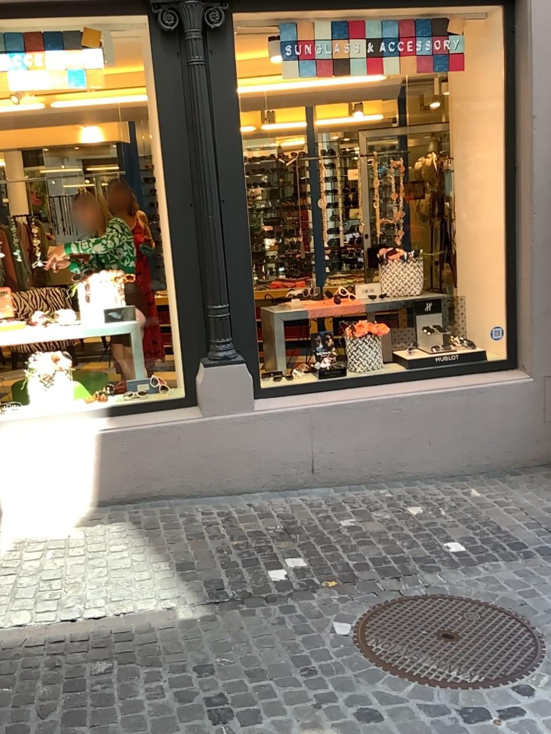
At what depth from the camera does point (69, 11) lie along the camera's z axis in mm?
4267

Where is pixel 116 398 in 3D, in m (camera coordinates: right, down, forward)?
(-0.93, 0.19, 4.86)

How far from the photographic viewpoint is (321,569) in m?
3.89

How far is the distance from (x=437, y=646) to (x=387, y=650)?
0.65ft

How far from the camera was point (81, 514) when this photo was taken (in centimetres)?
459

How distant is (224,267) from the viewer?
4.73m

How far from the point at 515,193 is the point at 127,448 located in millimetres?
2708

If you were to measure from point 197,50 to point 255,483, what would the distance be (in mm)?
2450

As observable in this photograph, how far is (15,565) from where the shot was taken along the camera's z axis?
397 cm

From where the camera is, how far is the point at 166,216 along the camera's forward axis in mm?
4610

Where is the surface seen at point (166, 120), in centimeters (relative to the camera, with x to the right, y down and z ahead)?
(-59, -134, 448)

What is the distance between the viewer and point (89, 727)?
269 cm

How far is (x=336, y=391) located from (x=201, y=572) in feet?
5.04

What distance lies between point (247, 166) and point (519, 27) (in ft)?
5.69

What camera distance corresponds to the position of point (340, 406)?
4870mm

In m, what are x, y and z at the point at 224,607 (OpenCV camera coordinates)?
(-0.22, 1.02, 3.52)

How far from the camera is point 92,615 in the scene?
137 inches

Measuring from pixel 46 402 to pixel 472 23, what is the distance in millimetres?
3337
